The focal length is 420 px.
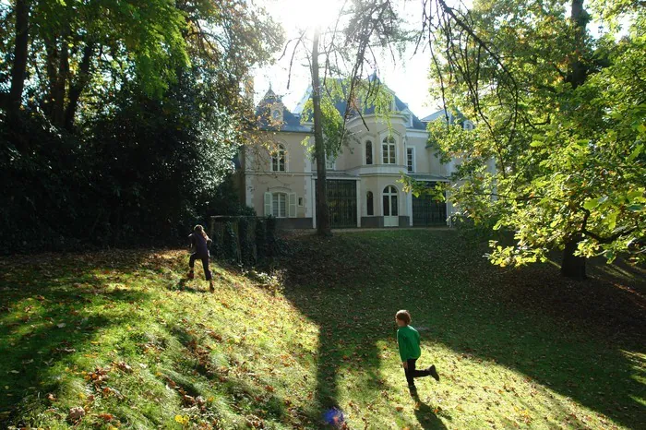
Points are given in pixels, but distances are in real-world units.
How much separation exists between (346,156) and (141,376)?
97.8ft

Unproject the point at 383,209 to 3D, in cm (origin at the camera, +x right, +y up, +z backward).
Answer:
(455, 45, -3184)

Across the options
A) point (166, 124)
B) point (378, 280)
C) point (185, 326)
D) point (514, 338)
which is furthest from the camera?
point (378, 280)

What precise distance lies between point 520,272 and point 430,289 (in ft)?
17.2

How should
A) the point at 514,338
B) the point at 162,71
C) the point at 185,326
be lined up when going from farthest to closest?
the point at 514,338
the point at 162,71
the point at 185,326

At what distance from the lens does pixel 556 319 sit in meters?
14.3

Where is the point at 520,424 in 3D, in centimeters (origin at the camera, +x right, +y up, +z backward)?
(287, -306, -617)

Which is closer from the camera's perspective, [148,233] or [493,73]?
[493,73]

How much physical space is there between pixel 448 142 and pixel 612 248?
10.6 m

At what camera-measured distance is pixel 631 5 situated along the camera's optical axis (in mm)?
10969

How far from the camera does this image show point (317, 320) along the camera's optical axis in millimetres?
11188

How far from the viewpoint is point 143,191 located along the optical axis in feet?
46.7

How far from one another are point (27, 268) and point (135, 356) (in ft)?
17.5

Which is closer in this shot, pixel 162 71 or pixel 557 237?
pixel 557 237

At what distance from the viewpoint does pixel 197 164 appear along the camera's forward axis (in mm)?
15461

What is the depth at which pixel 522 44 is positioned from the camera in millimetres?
13789

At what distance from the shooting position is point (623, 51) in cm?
1041

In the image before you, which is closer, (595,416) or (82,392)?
(82,392)

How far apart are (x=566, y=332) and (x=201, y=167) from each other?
13.4 m

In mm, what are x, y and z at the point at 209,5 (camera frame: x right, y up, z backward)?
(-2937, 5454, -11000)

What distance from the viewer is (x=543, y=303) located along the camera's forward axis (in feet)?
52.4

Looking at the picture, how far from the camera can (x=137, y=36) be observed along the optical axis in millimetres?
7355

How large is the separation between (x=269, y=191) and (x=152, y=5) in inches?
867
